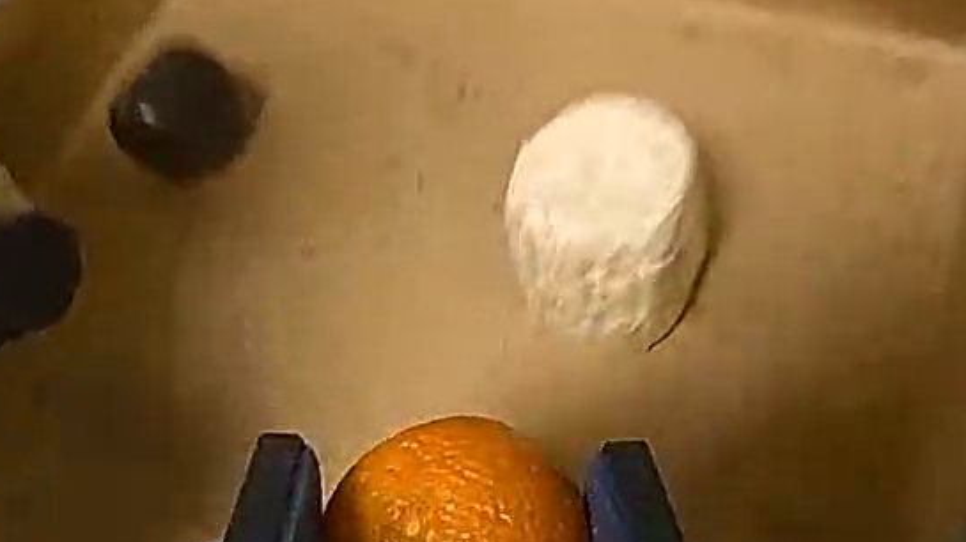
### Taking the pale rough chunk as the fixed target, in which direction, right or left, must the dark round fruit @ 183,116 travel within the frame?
Right.

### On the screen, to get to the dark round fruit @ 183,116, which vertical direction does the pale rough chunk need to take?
Up.

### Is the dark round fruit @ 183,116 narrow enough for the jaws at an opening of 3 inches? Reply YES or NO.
YES.

